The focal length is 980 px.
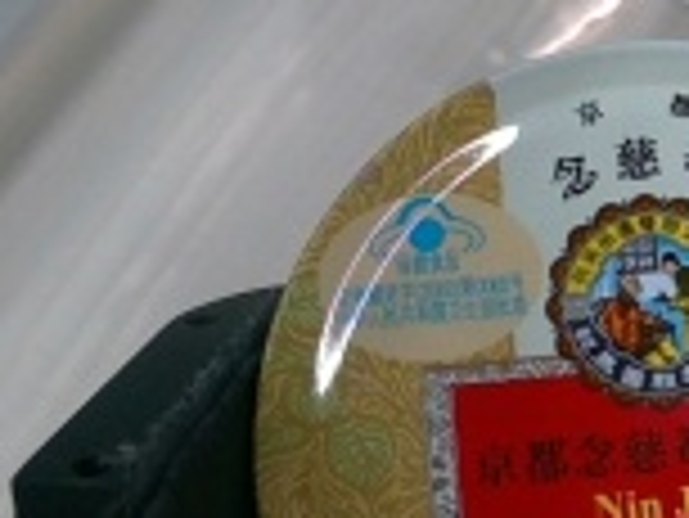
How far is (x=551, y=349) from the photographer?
0.078 meters

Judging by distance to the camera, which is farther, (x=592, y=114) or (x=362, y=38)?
(x=362, y=38)

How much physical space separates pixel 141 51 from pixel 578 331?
0.239 metres

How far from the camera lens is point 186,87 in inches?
11.39

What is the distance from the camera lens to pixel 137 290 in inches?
10.74

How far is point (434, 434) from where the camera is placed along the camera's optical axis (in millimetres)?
79

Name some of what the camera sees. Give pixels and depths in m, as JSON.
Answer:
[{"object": "Nin Jiom candy tin", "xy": [664, 443], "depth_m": 0.076}]

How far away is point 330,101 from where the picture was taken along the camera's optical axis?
10.98 inches

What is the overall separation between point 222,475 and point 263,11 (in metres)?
0.228

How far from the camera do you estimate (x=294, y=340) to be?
8.4cm

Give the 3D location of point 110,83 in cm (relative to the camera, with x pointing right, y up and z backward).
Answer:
(-6.3, 4.9, -29.5)

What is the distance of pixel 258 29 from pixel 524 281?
22.5 cm

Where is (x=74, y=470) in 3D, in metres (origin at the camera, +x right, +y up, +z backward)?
(-0.018, -0.015, -0.073)

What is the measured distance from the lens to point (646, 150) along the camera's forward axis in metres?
0.079

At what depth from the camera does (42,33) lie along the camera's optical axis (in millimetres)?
305
